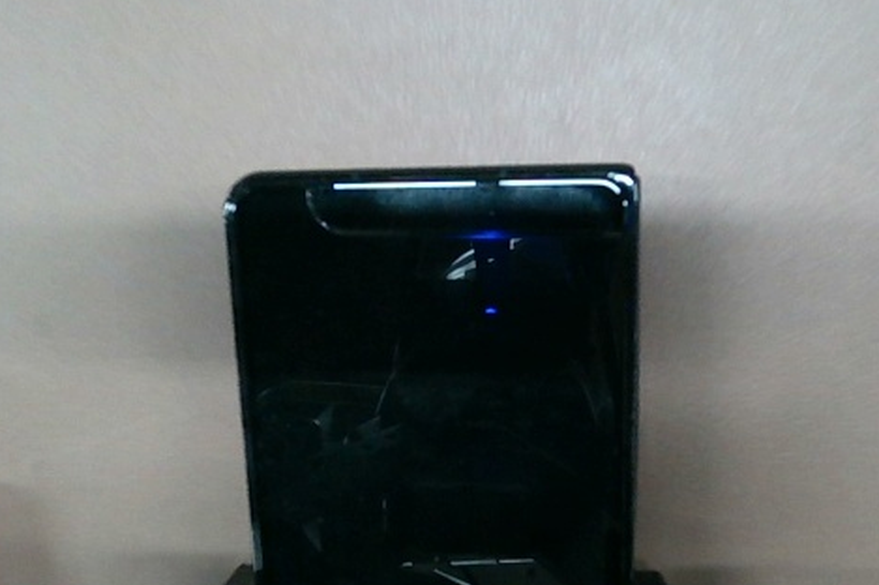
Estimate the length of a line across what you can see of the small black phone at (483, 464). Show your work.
True size ~ 7.0 cm
Edge pixels: (248, 464), (632, 464)
Apparent size = 632 - 248 = 384 px
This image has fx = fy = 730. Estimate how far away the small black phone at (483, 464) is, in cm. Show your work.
Depth = focal length * true size / apparent size = 730 * 7.0 / 384 = 13.3 cm
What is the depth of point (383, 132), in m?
0.139
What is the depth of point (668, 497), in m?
0.151
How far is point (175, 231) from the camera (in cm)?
14.5
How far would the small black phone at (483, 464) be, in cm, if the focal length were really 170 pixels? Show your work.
Depth = focal length * true size / apparent size = 170 * 7.0 / 384 = 3.1 cm
